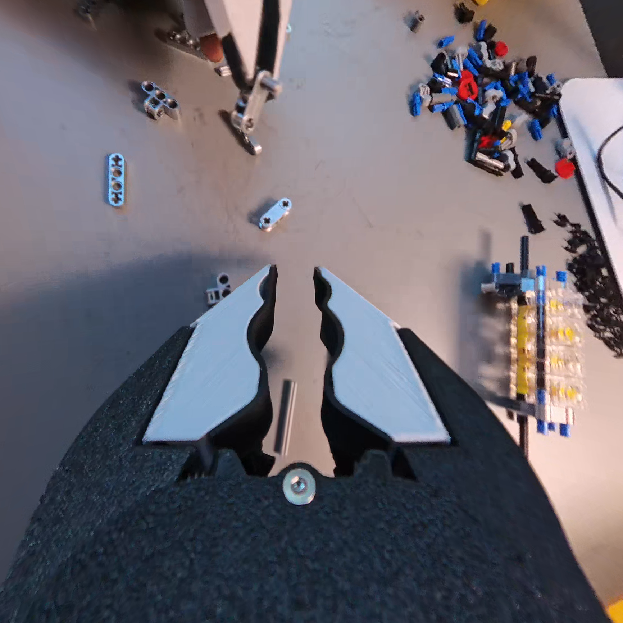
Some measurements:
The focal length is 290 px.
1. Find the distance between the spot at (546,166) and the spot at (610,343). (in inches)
Straight line: 5.7 inches.
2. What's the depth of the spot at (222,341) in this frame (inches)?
3.5 inches or so.
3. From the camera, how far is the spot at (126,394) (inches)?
Maybe 2.8 inches.
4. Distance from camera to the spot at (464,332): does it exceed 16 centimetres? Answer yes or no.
yes
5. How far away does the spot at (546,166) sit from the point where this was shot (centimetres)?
The spot at (546,166) sits about 23.7 centimetres away.
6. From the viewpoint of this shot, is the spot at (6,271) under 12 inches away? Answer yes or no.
yes
